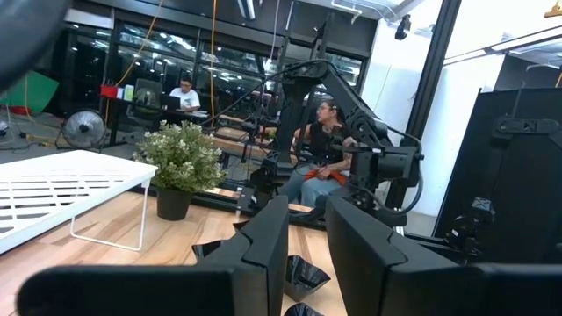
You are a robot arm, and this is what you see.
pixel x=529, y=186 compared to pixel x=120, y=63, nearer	pixel x=529, y=186
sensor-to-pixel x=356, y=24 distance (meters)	3.9
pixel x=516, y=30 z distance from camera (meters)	2.6
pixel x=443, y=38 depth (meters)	0.7
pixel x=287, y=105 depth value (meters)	0.7
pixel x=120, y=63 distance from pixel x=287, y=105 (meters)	4.0
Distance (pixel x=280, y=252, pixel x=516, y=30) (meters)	3.6
